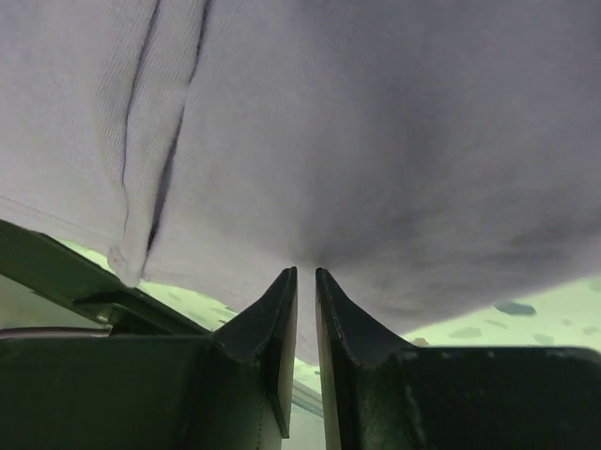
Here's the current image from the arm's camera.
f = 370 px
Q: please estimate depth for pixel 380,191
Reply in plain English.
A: Its depth is about 110 mm.
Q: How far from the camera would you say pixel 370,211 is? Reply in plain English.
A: Somewhere near 119 mm.
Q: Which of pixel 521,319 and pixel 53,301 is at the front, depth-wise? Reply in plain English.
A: Pixel 521,319 is closer to the camera.
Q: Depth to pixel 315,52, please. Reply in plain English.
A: Around 79 mm.
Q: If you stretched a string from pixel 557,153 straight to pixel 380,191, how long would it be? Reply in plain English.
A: Around 45 mm, point to point.
